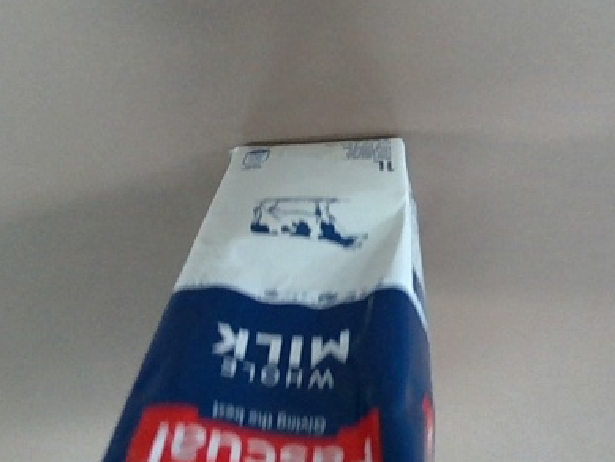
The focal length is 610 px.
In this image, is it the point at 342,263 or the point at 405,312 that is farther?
the point at 342,263

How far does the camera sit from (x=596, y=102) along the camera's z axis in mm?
247

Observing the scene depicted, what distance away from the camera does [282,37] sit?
0.249m

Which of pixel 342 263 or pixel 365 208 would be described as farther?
pixel 365 208

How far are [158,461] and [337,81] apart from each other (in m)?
0.177

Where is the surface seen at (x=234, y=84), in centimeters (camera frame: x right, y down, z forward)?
(-3.0, -6.1, 26.1)

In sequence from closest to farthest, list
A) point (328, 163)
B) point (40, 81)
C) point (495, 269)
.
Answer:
point (328, 163) < point (40, 81) < point (495, 269)

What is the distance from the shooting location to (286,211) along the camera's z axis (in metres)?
0.214

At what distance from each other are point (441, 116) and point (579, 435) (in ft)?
0.700

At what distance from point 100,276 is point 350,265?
0.599ft

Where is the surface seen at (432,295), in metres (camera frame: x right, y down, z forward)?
(0.063, 0.032, 0.304)

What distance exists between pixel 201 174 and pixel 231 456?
18.0 centimetres

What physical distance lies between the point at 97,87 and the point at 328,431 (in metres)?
0.198

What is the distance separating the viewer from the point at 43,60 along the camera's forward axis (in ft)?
0.870

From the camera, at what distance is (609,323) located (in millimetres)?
300

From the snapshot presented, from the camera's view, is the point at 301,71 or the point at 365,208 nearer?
the point at 365,208

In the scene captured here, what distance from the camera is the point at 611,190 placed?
0.265m

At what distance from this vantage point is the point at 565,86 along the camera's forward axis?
0.246 meters

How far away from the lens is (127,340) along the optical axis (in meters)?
0.340

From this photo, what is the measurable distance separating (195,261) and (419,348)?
0.073m

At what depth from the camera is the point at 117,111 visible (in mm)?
273

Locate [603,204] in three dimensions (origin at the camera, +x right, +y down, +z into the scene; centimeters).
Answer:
(13.3, -1.2, 26.9)

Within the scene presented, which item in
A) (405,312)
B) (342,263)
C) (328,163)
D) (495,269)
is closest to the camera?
(405,312)
